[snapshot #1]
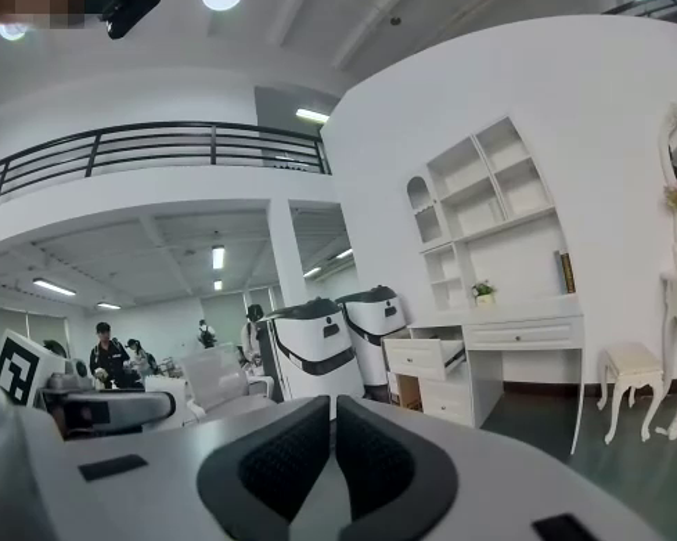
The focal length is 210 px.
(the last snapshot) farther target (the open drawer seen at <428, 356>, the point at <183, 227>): the point at <183, 227>
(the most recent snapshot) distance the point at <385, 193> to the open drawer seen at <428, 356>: 177 centimetres
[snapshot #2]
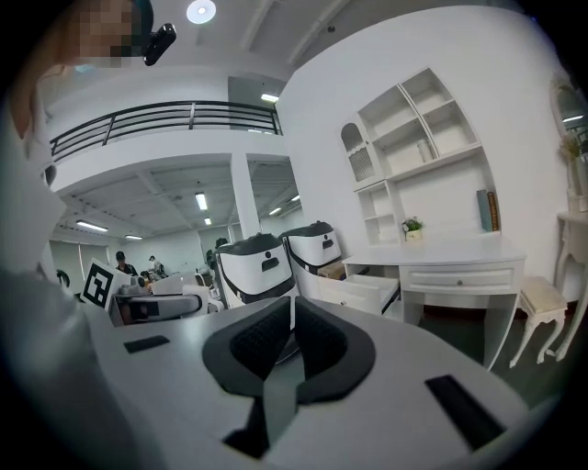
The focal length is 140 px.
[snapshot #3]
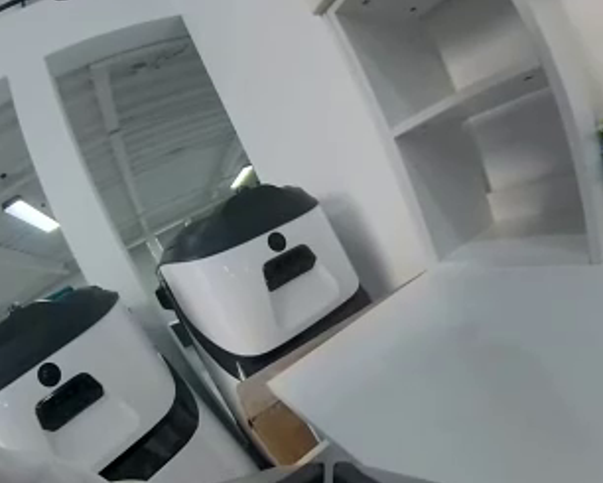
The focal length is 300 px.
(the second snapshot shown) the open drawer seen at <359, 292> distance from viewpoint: 56 centimetres
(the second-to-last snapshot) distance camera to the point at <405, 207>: 98 centimetres
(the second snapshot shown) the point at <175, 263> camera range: 456 centimetres
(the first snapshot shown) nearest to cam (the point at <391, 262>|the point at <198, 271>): the point at <391, 262>
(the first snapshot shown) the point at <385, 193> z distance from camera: 219 centimetres
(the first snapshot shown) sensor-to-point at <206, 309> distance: 544 centimetres
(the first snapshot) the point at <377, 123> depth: 215 centimetres
